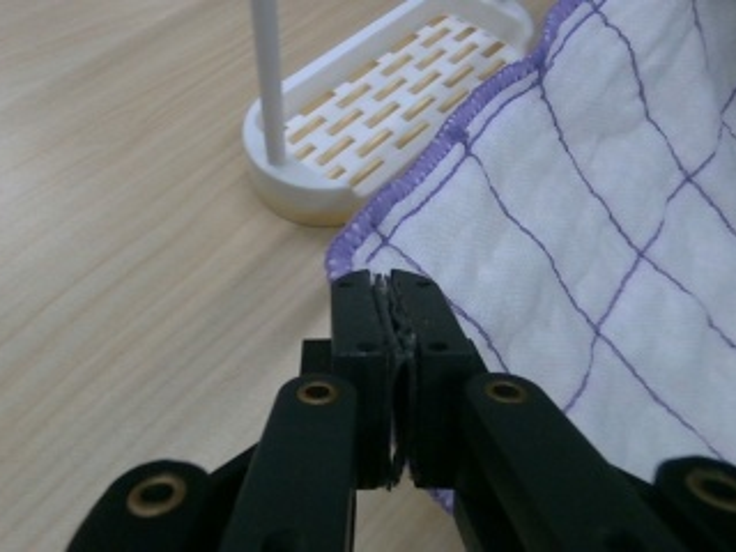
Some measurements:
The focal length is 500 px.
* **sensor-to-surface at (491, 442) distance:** 6 cm
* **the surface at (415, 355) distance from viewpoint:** 8 cm
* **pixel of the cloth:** (647, 231)
